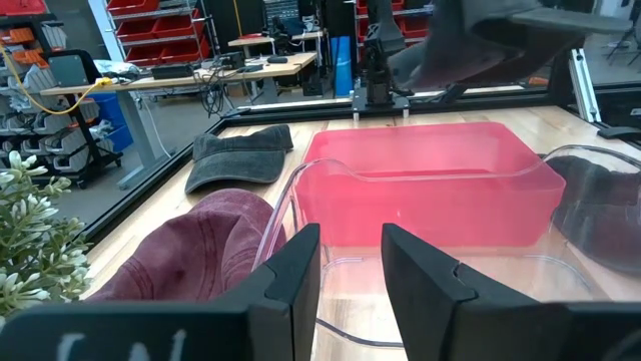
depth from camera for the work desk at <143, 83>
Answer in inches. It's about 79.9 inches away.
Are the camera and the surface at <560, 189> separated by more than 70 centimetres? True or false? false
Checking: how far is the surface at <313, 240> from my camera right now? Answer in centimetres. The surface at <313, 240> sits about 9.1 centimetres away.
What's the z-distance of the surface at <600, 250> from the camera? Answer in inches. About 12.1 inches.
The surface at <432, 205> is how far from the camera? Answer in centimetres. Around 31.0 centimetres.
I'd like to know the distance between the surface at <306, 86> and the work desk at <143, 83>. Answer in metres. Approximately 1.061 metres.
